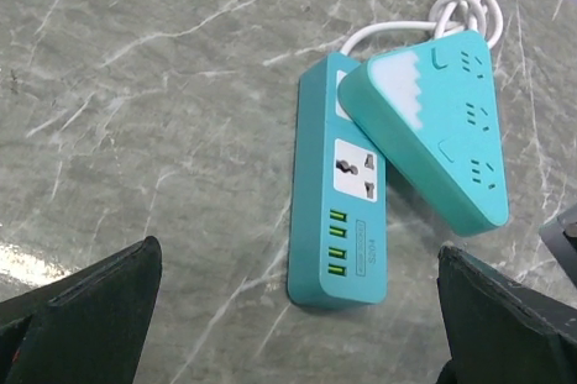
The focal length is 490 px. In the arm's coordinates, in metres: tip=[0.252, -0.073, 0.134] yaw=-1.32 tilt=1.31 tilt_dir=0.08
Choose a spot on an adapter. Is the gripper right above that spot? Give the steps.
Adapter: pixel (339, 224)
Where the gripper would land: (176, 307)
Gap right in the picture ≈ 0.075 m
Gap up in the picture ≈ 0.049 m
Picture right, in the arm's axes = (cos(yaw), sin(yaw)) = (cos(-1.32), sin(-1.32)) = (0.248, -0.969)
Picture up, in the arm's axes = (-sin(yaw), cos(yaw)) = (0.969, 0.248)
Move = gap right · picture right + gap up · picture up = 0.075 · (0.248, -0.969) + 0.049 · (0.969, 0.248) = (0.066, -0.061) m
Target = tip + move = (0.252, -0.073) + (0.066, -0.061) = (0.318, -0.134) m
Distance to move = √(0.066² + (-0.061)²) = 0.090 m
Lined up (within 0.02 m)? 0.090 ≥ 0.02, so no
